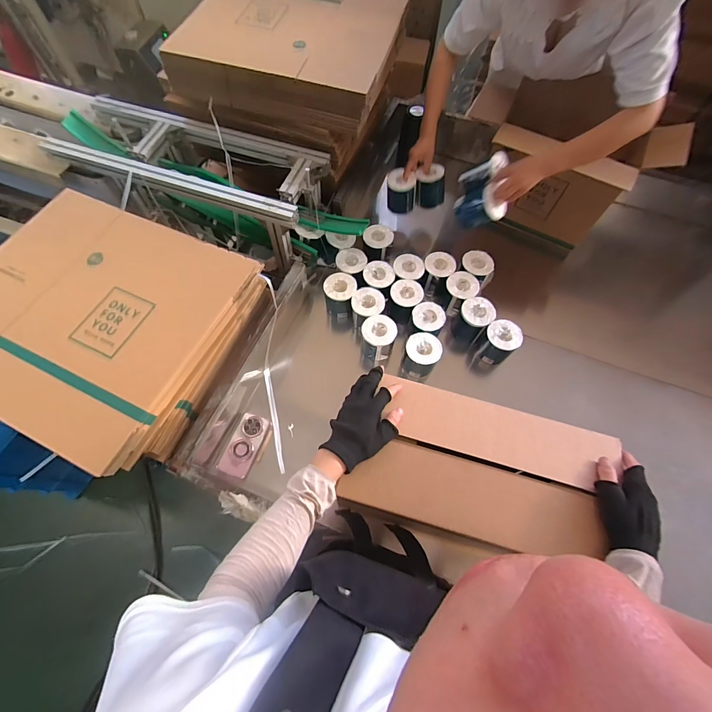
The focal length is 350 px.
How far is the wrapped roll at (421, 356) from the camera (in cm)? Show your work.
Endpoints: (421, 332), (421, 381)
Actual size ≈ 14.1 cm
Apparent size = 381 − 332 = 49 px
Depth = focal length × actual size ÷ apparent size = 350 × 14.1 ÷ 49 = 100.7 cm
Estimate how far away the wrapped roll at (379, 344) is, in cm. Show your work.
Endpoints: (379, 314), (379, 365)
Actual size ≈ 15.2 cm
Apparent size = 365 − 314 = 51 px
Depth = focal length × actual size ÷ apparent size = 350 × 15.2 ÷ 51 = 104.3 cm
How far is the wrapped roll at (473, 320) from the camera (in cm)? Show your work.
Endpoints: (493, 304), (454, 346)
Actual size ≈ 17.2 cm
Apparent size = √((493 − 454)² + (346 − 304)²) = 57 px
Depth = focal length × actual size ÷ apparent size = 350 × 17.2 ÷ 57 = 105.6 cm
